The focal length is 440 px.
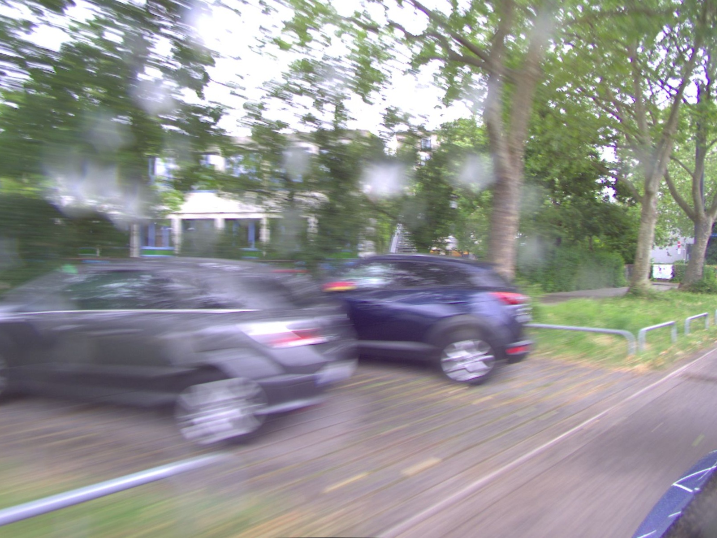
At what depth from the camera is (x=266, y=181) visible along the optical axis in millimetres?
11452

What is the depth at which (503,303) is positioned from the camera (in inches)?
213

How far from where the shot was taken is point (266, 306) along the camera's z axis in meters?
3.47

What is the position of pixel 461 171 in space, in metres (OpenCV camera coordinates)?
(3.49, -3.22, 15.45)

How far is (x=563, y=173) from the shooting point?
24.4 metres

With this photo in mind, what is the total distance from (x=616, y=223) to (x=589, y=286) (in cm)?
328

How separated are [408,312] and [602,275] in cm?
2269

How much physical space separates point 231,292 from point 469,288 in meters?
3.07

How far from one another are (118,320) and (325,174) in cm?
856

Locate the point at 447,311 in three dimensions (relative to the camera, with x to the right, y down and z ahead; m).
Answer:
(1.06, 0.49, 5.45)

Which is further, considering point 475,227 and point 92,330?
point 475,227

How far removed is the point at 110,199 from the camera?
25.8ft

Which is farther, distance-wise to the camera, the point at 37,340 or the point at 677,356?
the point at 677,356

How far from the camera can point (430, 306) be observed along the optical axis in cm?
554

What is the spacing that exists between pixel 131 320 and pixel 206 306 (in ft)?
2.02

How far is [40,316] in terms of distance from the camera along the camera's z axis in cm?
372

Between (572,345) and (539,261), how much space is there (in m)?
12.2

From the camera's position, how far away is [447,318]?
5.45 m

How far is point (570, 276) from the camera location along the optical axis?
21.4m

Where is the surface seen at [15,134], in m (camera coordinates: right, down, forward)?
(-5.07, -1.91, 6.25)

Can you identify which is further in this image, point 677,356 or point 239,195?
point 239,195

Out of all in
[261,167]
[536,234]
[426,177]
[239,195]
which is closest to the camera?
[239,195]

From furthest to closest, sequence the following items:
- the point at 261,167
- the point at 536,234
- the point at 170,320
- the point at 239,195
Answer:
the point at 536,234, the point at 261,167, the point at 239,195, the point at 170,320
